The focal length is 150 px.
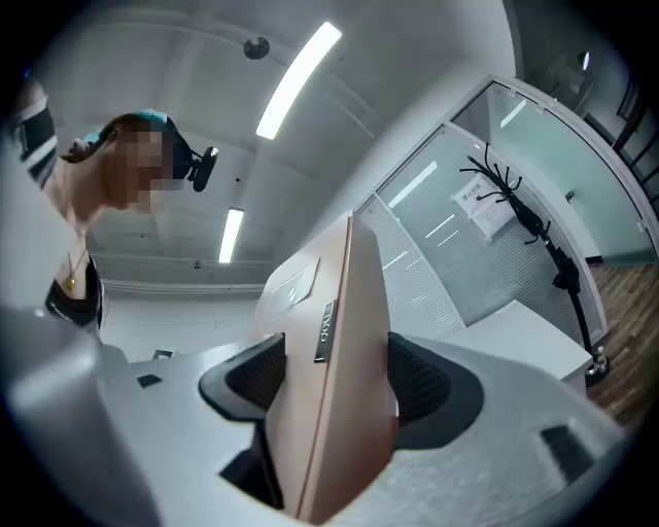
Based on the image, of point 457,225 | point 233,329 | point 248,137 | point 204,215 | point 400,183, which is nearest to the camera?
point 457,225

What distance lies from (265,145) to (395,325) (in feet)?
8.927

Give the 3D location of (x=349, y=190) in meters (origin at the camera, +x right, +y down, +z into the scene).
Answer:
(0.241, -0.899, 1.949)

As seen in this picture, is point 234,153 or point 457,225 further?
point 234,153

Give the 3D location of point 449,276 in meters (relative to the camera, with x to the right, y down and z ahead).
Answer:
(0.989, 0.148, 1.114)

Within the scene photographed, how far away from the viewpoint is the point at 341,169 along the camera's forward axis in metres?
2.085

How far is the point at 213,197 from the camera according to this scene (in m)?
2.143

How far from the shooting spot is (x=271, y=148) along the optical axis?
1.892 meters

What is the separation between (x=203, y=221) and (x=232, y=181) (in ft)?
3.296

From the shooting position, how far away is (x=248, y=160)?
6.398ft

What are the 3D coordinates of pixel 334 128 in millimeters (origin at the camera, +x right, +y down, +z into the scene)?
(41, -1949, 1913)

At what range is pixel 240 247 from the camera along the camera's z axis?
10.613 feet

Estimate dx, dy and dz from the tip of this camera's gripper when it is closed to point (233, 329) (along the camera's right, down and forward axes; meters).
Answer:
(-2.031, 1.428, 2.642)

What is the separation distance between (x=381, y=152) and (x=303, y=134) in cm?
117.2

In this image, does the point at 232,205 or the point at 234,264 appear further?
the point at 234,264

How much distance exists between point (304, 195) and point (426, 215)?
2176mm

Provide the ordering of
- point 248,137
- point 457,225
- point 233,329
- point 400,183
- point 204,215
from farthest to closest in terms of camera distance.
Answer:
point 233,329 → point 204,215 → point 248,137 → point 400,183 → point 457,225

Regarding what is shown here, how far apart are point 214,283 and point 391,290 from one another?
3761 mm

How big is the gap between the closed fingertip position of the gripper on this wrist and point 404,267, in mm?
1489

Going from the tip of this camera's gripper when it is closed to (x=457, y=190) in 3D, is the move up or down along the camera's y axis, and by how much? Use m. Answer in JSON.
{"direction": "up", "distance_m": 0.639}

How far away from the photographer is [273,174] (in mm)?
2247

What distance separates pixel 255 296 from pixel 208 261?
4.854 feet

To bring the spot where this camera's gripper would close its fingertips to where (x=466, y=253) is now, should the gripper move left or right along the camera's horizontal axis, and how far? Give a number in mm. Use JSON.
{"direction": "right", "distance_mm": 1098}

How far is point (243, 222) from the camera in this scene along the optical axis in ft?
9.102

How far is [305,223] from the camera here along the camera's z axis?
265.7 cm

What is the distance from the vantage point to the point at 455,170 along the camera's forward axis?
105.1 cm

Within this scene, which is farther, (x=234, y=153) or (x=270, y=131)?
(x=234, y=153)
